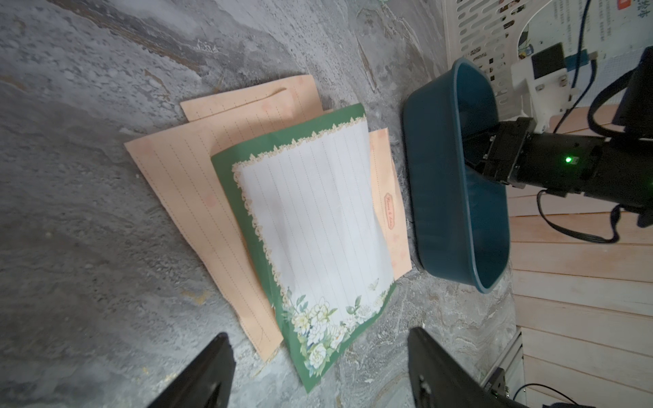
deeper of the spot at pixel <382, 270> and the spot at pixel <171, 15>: spot at pixel <382, 270>
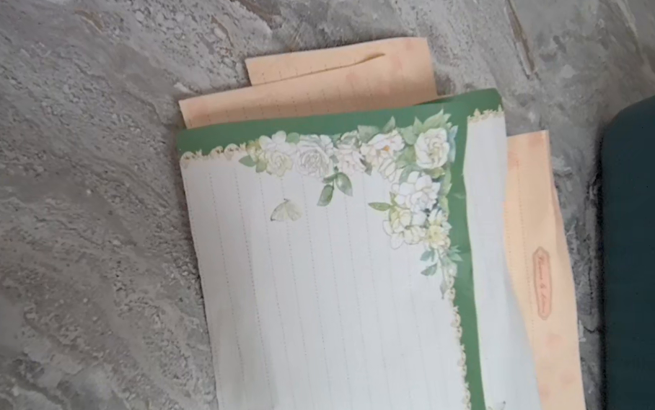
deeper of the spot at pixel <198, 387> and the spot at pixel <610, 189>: spot at pixel <610, 189>
